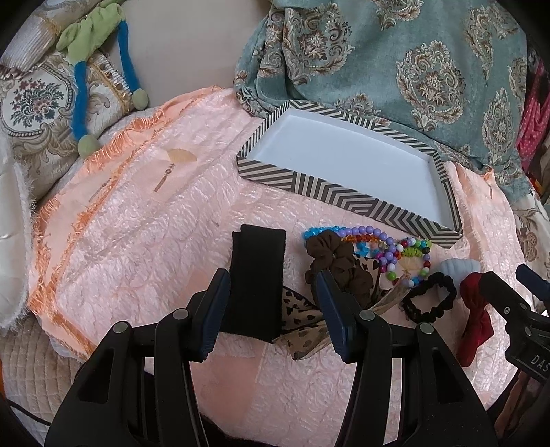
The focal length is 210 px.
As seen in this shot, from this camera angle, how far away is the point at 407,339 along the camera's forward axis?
0.062m

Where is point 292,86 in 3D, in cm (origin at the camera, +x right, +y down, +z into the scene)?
(4.9, -33.0, 42.5)

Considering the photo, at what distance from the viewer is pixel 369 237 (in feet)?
0.729

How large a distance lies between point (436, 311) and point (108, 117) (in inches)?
31.36

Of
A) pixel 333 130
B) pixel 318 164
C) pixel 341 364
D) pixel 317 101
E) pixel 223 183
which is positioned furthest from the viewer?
pixel 317 101

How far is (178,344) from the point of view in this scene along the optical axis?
2.33 inches

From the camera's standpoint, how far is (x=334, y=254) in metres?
0.181

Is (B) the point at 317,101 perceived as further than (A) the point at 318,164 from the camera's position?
Yes

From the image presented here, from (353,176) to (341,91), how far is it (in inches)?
10.01

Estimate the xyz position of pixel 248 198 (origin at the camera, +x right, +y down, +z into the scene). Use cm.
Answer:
(-3.0, -3.4, 26.5)

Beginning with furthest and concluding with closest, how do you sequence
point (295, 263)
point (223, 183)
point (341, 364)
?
point (223, 183)
point (295, 263)
point (341, 364)

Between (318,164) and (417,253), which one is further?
(318,164)

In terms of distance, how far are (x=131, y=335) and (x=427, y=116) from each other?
610 mm

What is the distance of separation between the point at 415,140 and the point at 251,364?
1.504 feet

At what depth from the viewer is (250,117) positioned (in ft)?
1.341

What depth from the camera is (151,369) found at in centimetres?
13.4

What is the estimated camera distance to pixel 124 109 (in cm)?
47.7

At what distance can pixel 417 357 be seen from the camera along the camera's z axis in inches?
2.00

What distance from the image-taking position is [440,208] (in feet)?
0.891

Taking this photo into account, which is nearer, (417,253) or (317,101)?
(417,253)

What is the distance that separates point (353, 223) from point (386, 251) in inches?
2.22

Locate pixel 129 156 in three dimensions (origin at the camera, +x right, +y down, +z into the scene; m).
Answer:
(-0.265, -0.128, 0.314)

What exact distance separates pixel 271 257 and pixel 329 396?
14.1 centimetres
